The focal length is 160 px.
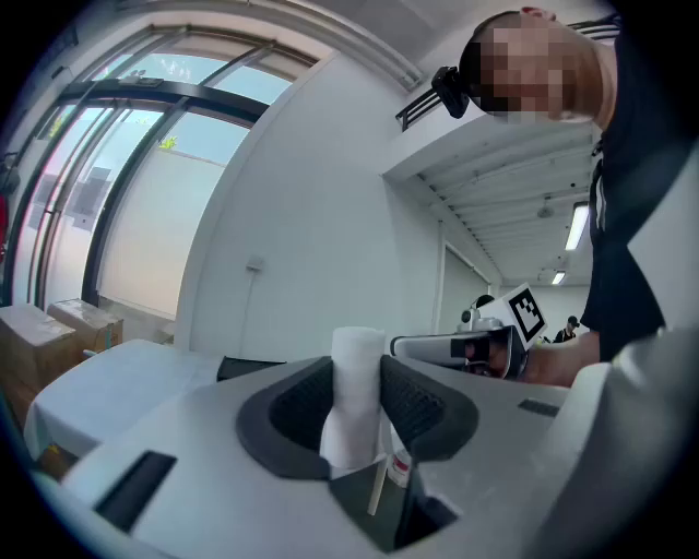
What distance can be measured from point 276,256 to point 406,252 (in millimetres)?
1210

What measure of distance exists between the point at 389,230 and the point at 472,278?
287.7cm

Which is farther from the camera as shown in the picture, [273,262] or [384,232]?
[384,232]

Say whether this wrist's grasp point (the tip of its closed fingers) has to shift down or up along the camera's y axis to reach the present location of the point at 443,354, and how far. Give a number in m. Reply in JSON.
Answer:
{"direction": "down", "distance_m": 0.025}

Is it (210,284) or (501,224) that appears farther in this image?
(501,224)

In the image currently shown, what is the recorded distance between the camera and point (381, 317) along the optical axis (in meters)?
1.386

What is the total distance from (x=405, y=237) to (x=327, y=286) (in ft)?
3.237

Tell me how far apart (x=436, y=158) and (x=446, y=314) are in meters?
2.176

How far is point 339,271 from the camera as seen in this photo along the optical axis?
1.173 m

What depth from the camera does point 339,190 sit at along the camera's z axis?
1.194 meters

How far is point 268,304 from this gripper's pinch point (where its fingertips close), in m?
0.947

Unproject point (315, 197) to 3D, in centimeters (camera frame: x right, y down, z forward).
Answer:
(-26.2, -58.1, 108.4)

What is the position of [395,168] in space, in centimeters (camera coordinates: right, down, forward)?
(41.5, -104.6, 136.6)

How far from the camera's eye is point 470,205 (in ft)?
6.067

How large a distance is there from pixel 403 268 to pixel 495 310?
4.690 ft

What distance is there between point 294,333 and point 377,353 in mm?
1005

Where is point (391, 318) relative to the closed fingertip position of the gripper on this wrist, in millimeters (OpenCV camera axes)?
(351, 307, 1344)

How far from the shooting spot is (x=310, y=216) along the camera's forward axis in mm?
1064

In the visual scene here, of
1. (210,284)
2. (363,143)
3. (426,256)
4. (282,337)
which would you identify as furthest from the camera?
(426,256)

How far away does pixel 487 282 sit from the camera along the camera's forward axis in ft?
12.675

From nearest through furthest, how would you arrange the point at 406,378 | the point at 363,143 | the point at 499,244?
the point at 406,378
the point at 363,143
the point at 499,244

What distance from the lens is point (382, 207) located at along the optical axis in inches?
56.81

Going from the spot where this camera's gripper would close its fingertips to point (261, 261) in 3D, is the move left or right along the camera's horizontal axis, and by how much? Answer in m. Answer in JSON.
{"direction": "left", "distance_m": 0.528}

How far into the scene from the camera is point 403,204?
63.77 inches

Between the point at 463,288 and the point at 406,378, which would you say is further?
the point at 463,288

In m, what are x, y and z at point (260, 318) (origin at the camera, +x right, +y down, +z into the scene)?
(-0.534, 0.231, 0.876)

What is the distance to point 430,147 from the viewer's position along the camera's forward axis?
41.73 inches
